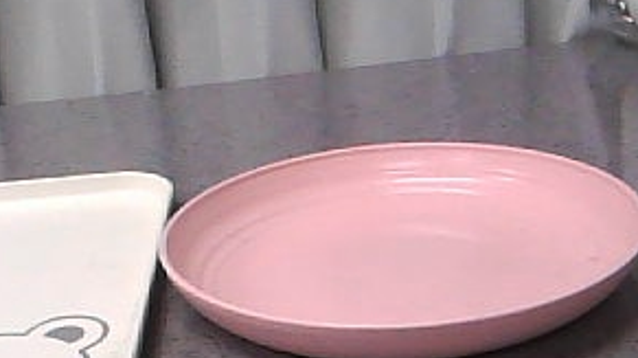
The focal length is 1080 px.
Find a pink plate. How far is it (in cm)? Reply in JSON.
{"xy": [424, 249], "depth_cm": 47.5}
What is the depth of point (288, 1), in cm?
81.7
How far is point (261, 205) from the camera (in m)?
0.521
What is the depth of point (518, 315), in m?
0.365
